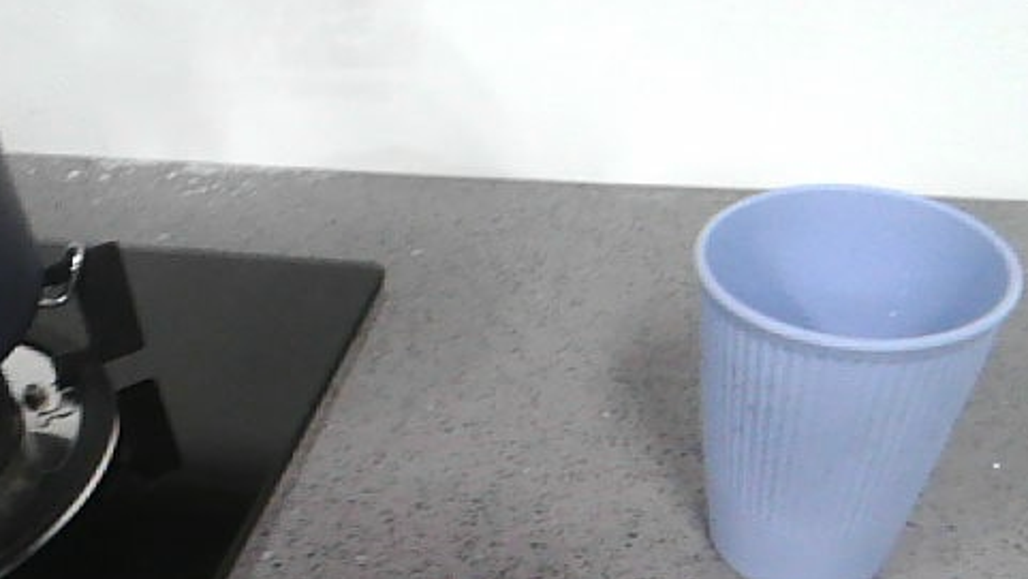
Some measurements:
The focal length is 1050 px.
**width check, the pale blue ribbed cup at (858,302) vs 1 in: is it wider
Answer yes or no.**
yes

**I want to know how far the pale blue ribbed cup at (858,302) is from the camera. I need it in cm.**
31.9 cm

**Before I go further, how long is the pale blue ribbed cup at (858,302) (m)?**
0.117 m

